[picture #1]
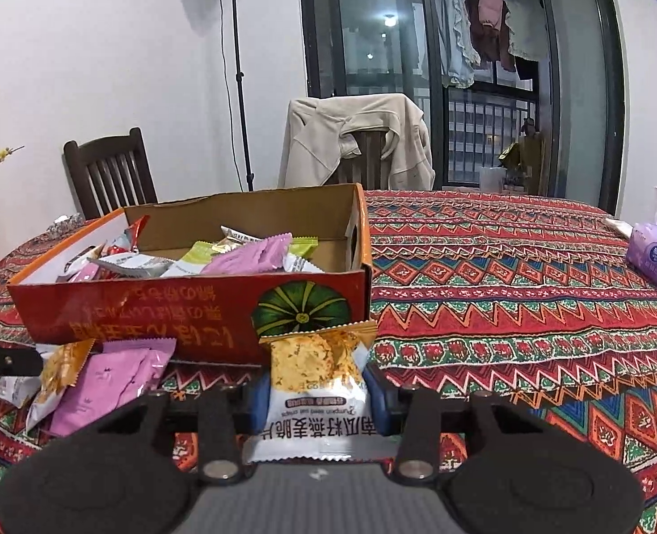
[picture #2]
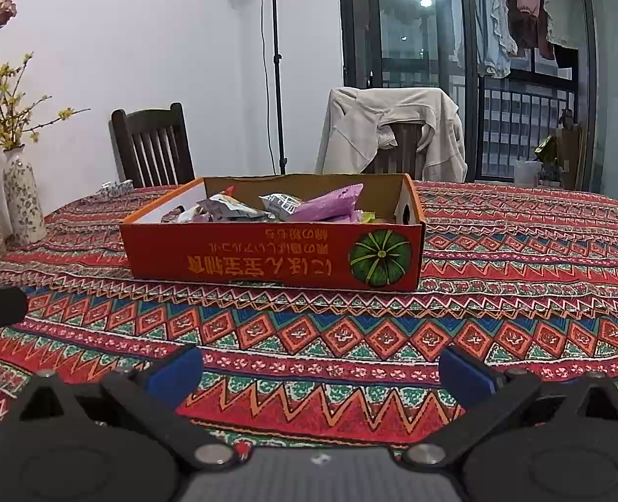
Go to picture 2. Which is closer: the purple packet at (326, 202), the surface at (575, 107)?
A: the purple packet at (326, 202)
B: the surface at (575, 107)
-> A
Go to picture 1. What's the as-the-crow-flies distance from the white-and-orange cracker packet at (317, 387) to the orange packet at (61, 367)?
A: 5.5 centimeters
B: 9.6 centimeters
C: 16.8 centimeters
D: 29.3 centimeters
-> C
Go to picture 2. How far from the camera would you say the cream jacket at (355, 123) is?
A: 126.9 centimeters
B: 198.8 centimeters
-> A
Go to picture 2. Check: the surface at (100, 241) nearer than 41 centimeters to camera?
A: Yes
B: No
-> B
